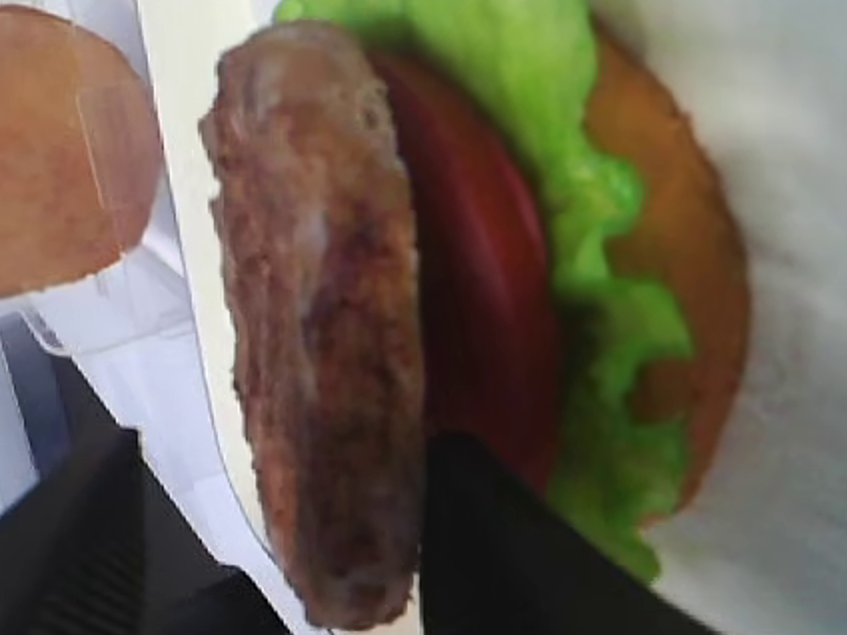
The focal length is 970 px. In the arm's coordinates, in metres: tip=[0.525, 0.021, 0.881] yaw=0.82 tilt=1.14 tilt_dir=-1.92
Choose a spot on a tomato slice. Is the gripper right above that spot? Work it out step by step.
Tomato slice: at (490, 300)
Going straight down, the gripper lands at: (298, 476)
Gap right in the picture: about -0.003 m
Gap up in the picture: about 0.016 m
Picture right, in the arm's axes = (cos(yaw), sin(yaw)) = (cos(0.82), sin(0.82)) = (0.682, 0.731)
Picture up, in the arm's axes = (-sin(yaw), cos(yaw)) = (-0.731, 0.682)
Move = gap right * picture right + gap up * picture up = -0.003 * (0.682, 0.731) + 0.016 * (-0.731, 0.682) = (-0.014, 0.009) m
Target = tip + move = (0.525, 0.021) + (-0.014, 0.009) = (0.511, 0.030) m
Length of the move = sqrt((-0.014)^2 + 0.009^2) = 0.017 m
Lined up (within 0.02 m)? 0.017 < 0.02, so yes
